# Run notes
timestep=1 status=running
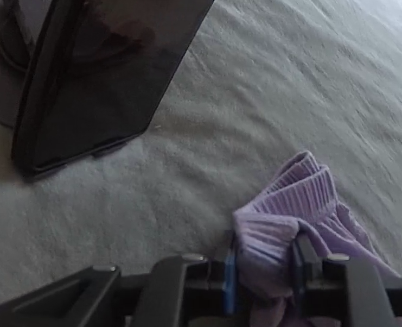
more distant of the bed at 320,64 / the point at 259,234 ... The bed at 320,64.
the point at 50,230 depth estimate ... 13.8 centimeters.
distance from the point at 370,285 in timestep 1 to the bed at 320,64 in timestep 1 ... 31.3 centimeters.
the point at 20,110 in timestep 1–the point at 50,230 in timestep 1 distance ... 4.3 centimeters.
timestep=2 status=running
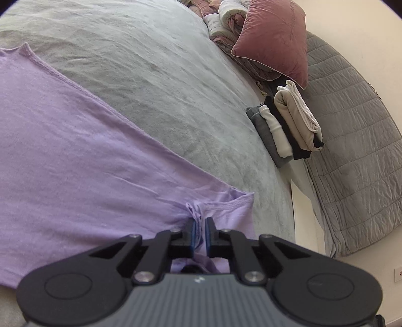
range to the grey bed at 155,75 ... 25.4 centimeters.
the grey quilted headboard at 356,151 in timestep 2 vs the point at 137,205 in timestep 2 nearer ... The point at 137,205 in timestep 2.
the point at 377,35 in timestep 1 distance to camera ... 58.1 centimeters.
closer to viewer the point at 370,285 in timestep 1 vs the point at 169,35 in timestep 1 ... The point at 370,285 in timestep 1.
